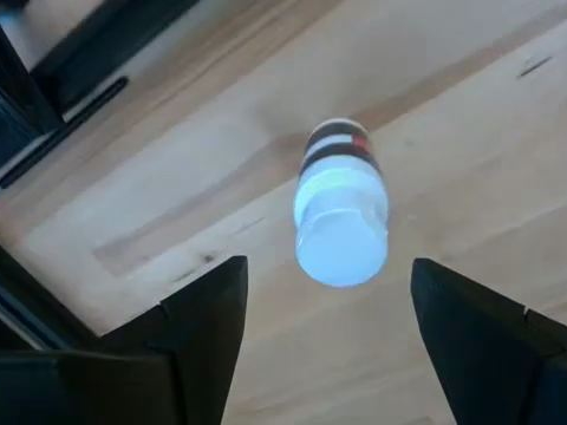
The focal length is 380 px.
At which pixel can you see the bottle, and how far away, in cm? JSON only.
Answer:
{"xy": [341, 218], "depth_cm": 10.6}

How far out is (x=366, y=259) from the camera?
0.361 ft

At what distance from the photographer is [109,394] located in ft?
0.140

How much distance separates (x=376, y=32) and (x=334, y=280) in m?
0.120

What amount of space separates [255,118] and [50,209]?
142mm

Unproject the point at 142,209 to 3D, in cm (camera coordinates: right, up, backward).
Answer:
(-8.3, 0.2, -22.9)

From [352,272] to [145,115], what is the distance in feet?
0.480

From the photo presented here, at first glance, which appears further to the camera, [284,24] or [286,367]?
[286,367]

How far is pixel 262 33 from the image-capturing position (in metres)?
0.178

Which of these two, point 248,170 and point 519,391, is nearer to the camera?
point 519,391

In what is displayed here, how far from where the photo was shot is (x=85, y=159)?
0.219 metres

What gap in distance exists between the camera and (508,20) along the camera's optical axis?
16.3 cm

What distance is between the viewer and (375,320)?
0.245 meters

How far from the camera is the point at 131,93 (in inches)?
7.82

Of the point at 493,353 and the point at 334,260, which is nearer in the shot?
the point at 493,353

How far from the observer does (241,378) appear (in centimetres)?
28.4

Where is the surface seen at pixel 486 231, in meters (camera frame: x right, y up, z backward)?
(0.113, -0.011, -0.208)

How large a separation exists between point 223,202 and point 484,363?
17.0cm
